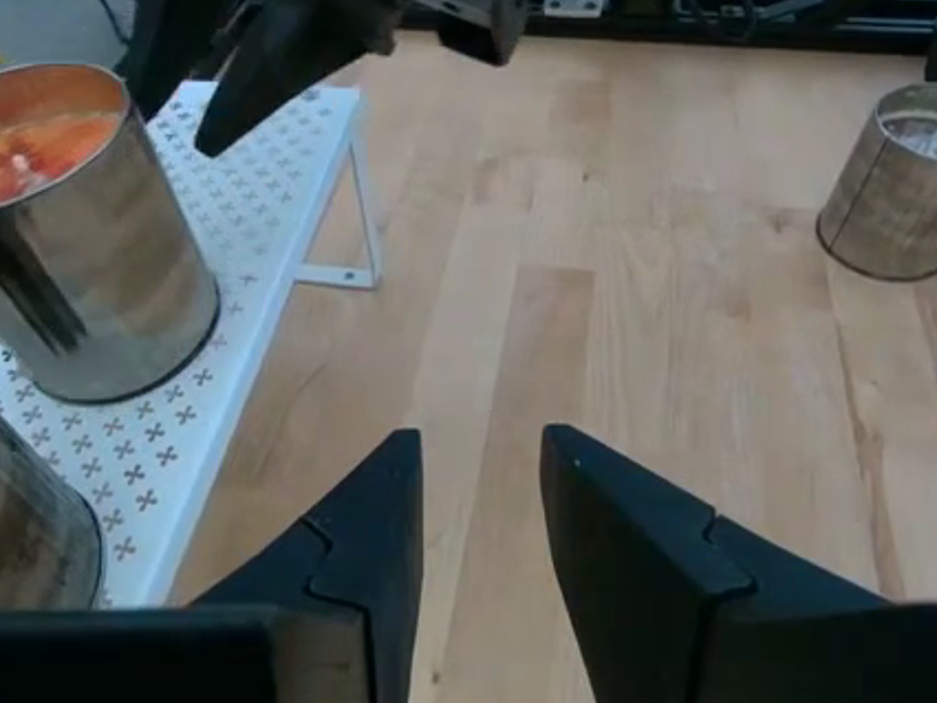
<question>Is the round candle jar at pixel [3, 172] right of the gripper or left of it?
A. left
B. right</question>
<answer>A</answer>
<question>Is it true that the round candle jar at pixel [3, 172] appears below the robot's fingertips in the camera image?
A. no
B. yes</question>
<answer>A</answer>
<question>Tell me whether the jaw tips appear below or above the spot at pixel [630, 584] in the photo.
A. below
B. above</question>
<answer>B</answer>
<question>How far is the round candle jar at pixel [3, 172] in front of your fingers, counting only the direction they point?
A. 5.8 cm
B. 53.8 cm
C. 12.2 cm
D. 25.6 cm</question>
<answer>C</answer>
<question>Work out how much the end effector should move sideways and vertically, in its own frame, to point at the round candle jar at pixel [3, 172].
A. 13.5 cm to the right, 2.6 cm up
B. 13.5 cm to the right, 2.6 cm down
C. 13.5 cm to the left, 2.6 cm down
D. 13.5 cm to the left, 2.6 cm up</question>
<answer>D</answer>
